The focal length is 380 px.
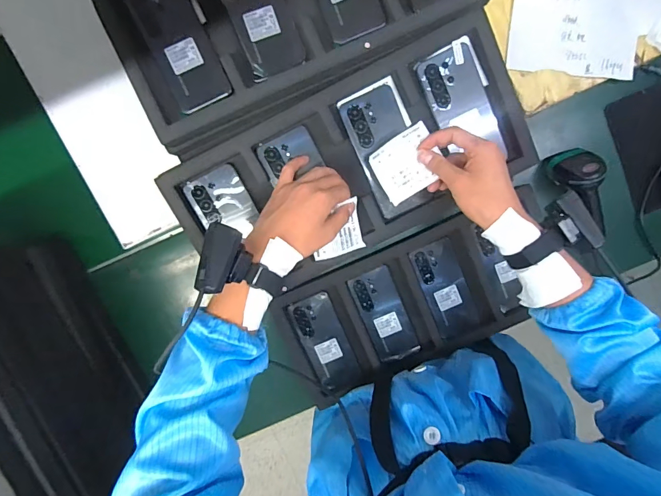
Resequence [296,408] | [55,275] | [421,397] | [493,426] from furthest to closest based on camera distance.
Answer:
[296,408]
[55,275]
[421,397]
[493,426]

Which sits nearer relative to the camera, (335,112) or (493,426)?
(493,426)

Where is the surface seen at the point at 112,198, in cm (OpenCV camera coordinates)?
(-36.2, -8.2, 65.7)

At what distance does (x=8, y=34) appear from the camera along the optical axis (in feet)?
2.01

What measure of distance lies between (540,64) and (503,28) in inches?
3.39

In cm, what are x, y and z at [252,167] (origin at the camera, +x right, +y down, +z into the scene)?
(-10.5, -11.0, 52.8)

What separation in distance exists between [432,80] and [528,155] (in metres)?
0.17

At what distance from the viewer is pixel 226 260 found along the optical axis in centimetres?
39.2

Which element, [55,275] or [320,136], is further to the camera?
[55,275]

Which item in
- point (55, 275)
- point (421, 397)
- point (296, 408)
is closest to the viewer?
point (421, 397)

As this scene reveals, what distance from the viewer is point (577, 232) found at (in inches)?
16.09

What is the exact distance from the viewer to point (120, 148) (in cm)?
64.7

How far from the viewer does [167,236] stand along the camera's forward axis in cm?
68.6

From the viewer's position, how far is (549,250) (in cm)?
40.8

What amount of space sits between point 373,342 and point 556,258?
1.158 feet

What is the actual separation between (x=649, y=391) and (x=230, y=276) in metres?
0.42

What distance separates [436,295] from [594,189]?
0.993ft

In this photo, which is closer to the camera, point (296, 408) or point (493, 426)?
point (493, 426)

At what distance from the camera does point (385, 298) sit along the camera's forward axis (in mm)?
668

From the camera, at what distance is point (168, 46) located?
51.6 centimetres

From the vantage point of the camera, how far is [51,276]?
1.979 feet

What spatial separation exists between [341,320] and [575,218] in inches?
15.65

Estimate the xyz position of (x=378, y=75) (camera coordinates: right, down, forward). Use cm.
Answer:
(6.4, -22.9, 50.6)
